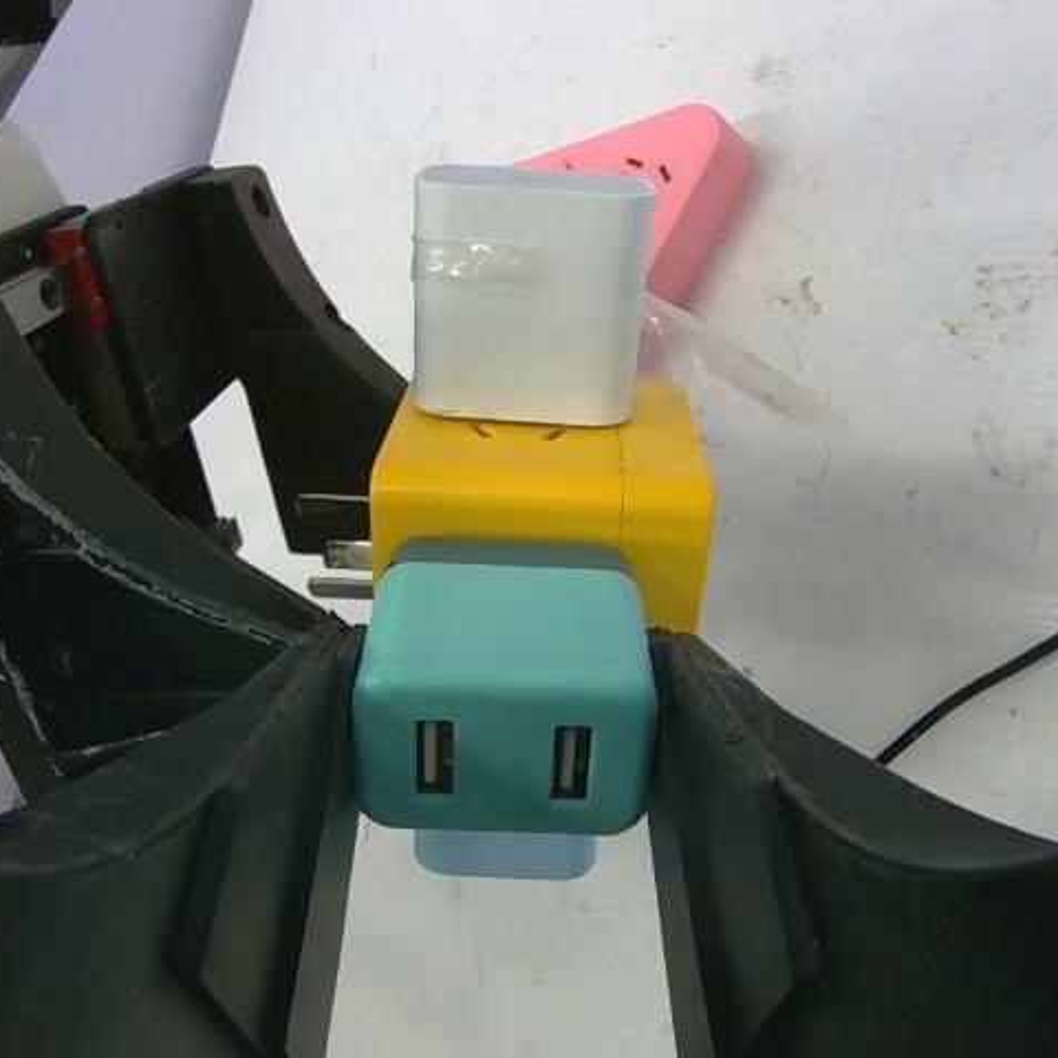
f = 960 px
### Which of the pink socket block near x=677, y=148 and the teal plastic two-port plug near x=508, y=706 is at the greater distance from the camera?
the pink socket block

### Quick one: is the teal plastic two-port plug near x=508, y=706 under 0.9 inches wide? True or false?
false

